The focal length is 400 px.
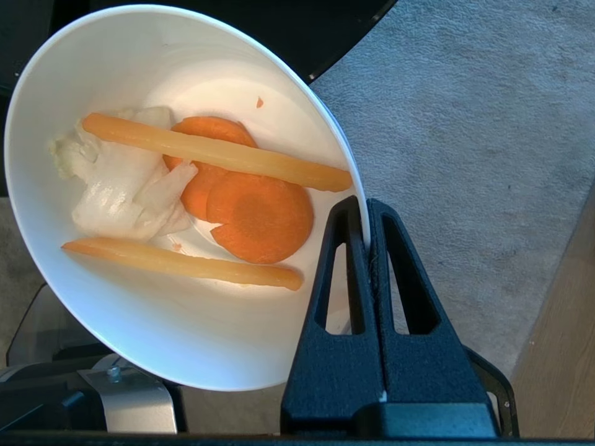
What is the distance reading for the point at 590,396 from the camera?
2.602 ft

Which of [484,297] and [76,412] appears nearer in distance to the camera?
[76,412]

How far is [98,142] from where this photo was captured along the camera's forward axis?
0.476ft

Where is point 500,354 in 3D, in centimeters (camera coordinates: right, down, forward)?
(41.8, 27.0, 78.1)

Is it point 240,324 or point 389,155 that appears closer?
point 240,324

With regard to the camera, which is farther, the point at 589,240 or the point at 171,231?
the point at 589,240

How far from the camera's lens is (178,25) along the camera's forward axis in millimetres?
111

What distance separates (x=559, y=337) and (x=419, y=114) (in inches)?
21.61

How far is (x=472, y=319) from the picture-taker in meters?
0.777

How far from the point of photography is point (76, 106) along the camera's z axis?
0.135 metres

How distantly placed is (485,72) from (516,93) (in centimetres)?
7.1

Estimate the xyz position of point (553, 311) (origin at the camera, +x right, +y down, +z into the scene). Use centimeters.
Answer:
(53.2, 18.5, 77.7)

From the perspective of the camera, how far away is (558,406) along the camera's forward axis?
31.78 inches

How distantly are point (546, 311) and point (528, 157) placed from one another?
324 millimetres

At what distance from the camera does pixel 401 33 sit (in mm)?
715

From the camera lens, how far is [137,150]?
14.5 centimetres

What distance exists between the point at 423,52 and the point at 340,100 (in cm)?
18.3

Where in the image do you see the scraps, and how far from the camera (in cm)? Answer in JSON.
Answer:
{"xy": [205, 199], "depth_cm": 15.4}
